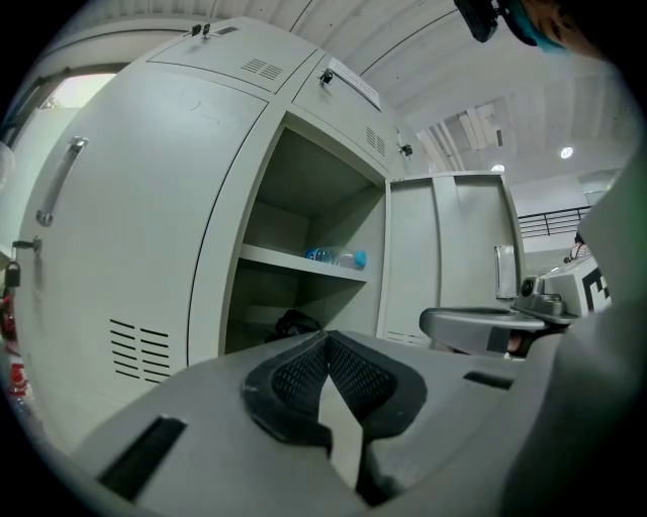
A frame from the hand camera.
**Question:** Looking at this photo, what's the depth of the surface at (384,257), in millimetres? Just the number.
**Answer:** 279

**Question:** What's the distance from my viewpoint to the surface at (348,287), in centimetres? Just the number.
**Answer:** 37.1

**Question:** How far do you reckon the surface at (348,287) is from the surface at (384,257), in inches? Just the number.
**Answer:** 5.1

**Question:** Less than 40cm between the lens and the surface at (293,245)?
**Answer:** No

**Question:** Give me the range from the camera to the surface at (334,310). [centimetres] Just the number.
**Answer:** 39.6

